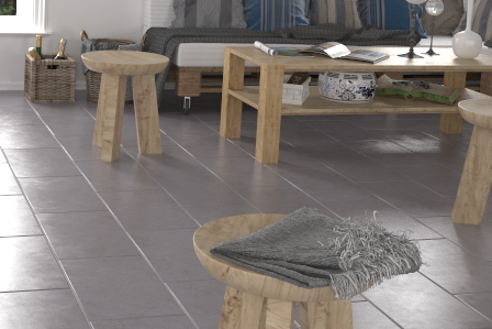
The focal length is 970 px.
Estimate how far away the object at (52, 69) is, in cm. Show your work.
Edges: (24, 72), (74, 72)
Actual size ≈ 31.1 cm
Apparent size = 74 - 24 = 50 px
Depth = focal length · actual size / apparent size = 970 · 31.1 / 50 = 603.3 cm
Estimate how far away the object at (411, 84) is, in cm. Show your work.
Edges: (392, 82), (429, 84)
Actual size ≈ 19.7 cm
Apparent size = √((429 - 392)² + (84 - 82)²) = 37 px
Depth = focal length · actual size / apparent size = 970 · 19.7 / 37 = 516.5 cm
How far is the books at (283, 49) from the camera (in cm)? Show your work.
Edges: (253, 44), (312, 48)
Actual size ≈ 30.8 cm
Apparent size = √((312 - 253)² + (48 - 44)²) = 59 px
Depth = focal length · actual size / apparent size = 970 · 30.8 / 59 = 506.4 cm
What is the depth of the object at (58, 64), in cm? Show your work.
Edges: (62, 38), (62, 97)
Actual size ≈ 37.2 cm
Apparent size = 97 - 38 = 59 px
Depth = focal length · actual size / apparent size = 970 · 37.2 / 59 = 611.6 cm
